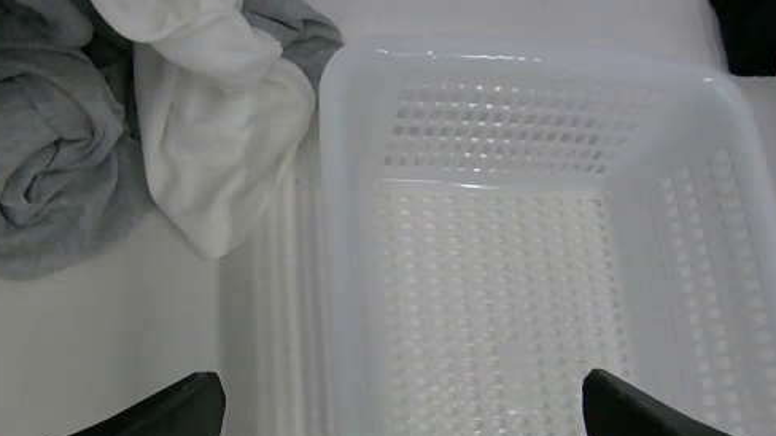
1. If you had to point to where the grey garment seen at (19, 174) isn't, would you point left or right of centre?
right
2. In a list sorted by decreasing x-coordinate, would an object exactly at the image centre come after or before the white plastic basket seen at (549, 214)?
after
